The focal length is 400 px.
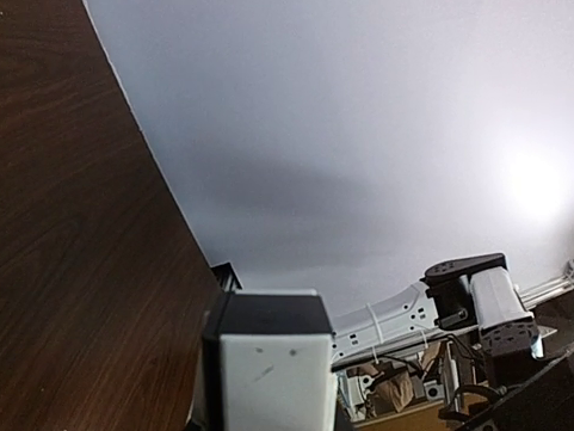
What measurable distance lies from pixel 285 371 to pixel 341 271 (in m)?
0.720

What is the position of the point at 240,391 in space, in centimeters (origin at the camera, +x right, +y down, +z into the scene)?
(-0.8, 3.1, 6.5)

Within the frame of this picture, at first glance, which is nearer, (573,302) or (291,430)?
(291,430)

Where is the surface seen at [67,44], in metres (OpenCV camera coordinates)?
(-0.298, -0.234, 0.457)

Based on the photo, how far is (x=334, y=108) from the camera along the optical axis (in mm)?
654

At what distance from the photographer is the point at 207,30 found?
0.606 m

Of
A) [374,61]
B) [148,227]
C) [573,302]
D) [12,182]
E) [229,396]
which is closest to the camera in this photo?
[229,396]

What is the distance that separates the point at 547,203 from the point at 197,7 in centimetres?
76.1

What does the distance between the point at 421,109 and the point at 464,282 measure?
11.95 inches

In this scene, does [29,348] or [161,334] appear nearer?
[29,348]

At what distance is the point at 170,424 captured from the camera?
0.418 metres

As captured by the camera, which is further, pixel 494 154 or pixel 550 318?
pixel 550 318

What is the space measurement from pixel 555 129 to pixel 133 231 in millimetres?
762

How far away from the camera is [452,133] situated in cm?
66.2

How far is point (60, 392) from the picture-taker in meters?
0.286

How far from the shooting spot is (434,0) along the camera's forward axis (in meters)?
0.576

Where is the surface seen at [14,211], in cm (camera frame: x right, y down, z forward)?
(-24.5, -0.2, 30.5)

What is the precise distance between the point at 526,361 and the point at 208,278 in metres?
0.528

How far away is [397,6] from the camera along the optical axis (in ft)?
1.916

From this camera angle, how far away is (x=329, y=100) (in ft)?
2.128

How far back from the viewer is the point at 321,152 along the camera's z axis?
68.3 centimetres

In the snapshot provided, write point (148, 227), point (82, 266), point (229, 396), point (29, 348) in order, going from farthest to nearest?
point (148, 227) > point (82, 266) > point (29, 348) > point (229, 396)

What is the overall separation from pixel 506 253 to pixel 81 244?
768 millimetres
